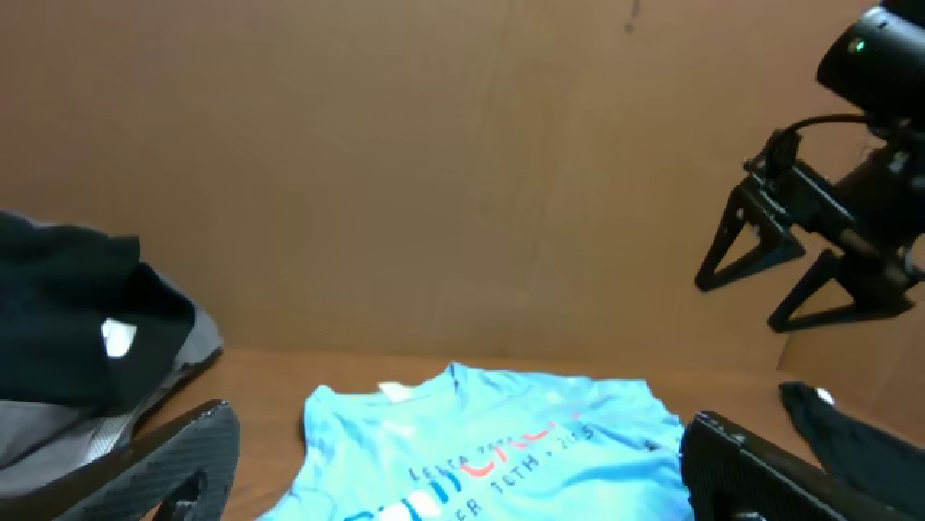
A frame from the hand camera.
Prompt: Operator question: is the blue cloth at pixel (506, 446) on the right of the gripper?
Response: Yep.

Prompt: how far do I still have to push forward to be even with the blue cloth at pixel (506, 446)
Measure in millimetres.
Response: 291 millimetres.

